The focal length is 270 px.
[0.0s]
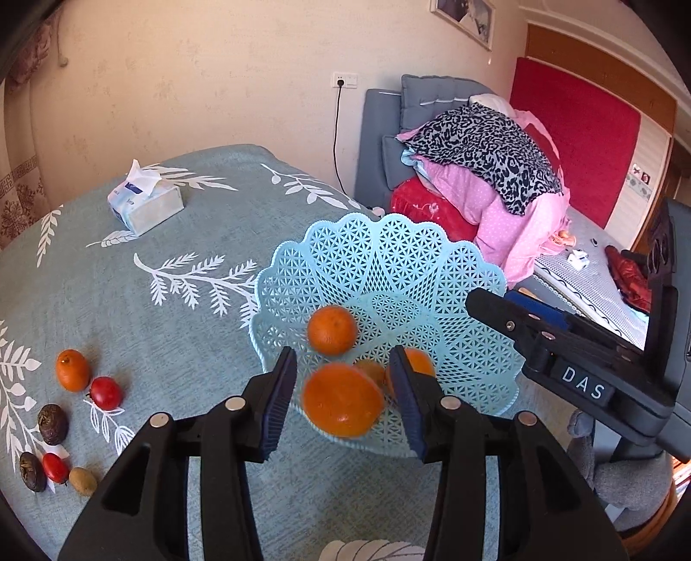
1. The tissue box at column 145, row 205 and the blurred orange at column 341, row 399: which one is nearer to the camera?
The blurred orange
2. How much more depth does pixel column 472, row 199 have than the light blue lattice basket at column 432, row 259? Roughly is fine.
85 centimeters
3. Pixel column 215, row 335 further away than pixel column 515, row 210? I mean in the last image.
Nope
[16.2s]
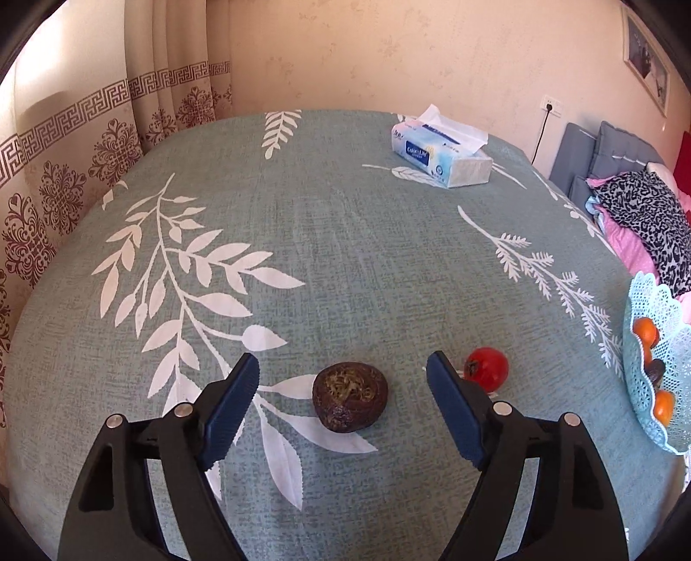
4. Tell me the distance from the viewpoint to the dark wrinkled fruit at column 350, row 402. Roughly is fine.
12 centimeters
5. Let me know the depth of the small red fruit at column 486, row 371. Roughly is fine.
13 centimeters
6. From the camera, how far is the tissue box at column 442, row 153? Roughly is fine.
28 centimeters
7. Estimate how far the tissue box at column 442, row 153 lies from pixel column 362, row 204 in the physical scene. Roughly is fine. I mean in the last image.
13 centimeters
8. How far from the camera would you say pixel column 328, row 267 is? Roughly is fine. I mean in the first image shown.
25 centimeters
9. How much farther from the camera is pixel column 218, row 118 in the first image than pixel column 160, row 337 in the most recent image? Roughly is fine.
75 centimeters
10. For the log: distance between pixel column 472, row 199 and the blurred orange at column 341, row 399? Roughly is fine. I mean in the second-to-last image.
125 centimeters
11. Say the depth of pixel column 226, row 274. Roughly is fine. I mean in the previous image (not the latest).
27 centimeters
